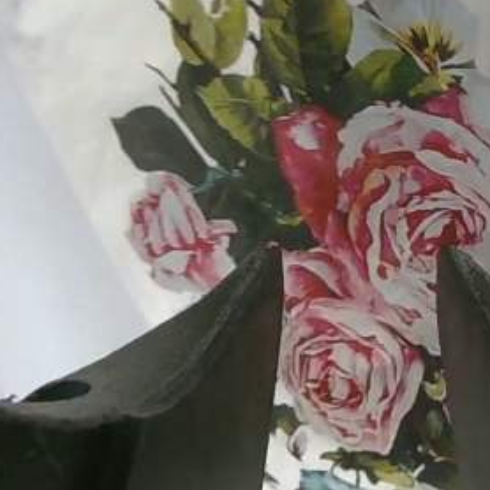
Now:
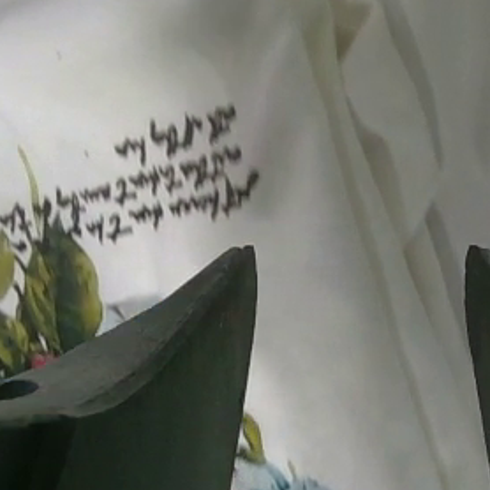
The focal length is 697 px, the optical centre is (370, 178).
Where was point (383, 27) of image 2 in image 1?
out of view
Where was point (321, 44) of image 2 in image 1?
out of view
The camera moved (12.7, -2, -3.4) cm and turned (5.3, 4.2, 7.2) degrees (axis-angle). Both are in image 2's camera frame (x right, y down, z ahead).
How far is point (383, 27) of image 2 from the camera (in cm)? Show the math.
Match in image 1: out of view, so can't triangulate
Estimated depth ~ 16.6 cm
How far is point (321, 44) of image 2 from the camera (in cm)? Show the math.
Match in image 1: out of view, so can't triangulate
Estimated depth ~ 16.4 cm
